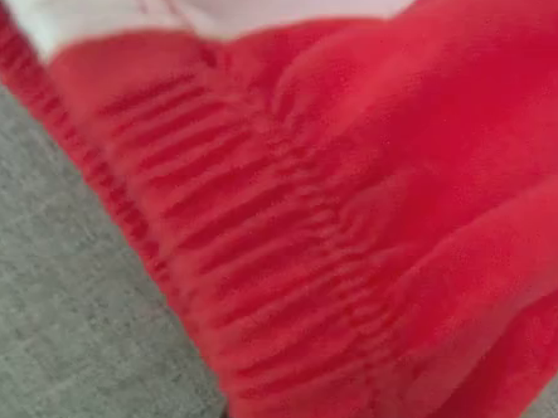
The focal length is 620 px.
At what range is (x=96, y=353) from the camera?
0.362 feet

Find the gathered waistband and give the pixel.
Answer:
[258,268]

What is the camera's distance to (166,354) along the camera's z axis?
4.43 inches

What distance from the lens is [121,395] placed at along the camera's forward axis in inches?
4.30

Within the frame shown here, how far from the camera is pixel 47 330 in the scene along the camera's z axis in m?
0.11

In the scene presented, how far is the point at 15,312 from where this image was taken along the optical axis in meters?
0.11

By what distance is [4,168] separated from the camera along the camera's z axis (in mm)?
117
